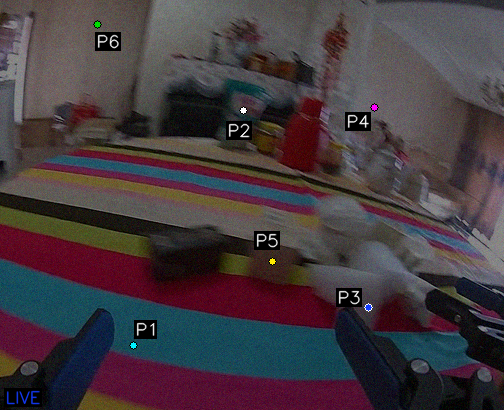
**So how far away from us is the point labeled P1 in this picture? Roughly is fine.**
17 cm

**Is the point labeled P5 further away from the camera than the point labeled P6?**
No

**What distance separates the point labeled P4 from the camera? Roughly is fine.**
332 cm

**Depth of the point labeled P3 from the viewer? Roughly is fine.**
24 cm

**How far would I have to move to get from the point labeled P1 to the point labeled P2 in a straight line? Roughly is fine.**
75 cm

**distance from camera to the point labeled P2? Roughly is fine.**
80 cm

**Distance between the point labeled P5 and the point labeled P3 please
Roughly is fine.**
11 cm

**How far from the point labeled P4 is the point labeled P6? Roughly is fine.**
401 cm

